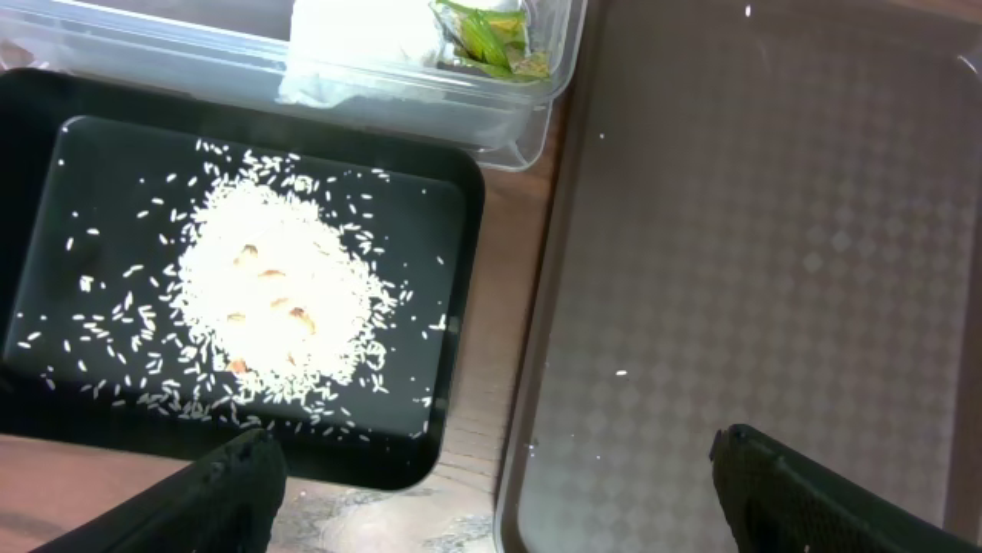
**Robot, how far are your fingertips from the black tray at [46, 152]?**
0.352m.

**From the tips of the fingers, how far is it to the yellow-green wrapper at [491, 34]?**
0.180m.

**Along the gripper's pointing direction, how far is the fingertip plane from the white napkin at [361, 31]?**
0.264m.

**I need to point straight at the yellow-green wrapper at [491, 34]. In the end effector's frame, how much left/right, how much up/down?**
0.001m left / 0.072m up.

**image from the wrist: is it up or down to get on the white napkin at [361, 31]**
Up.

